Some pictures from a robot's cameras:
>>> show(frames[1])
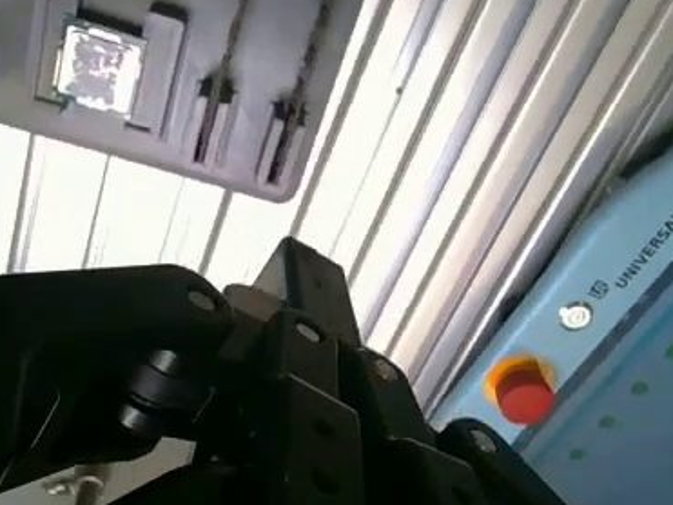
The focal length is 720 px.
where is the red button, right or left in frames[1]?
right
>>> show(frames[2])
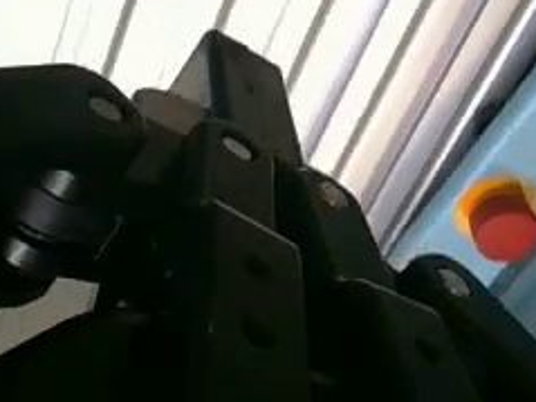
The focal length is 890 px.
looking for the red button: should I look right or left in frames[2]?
right
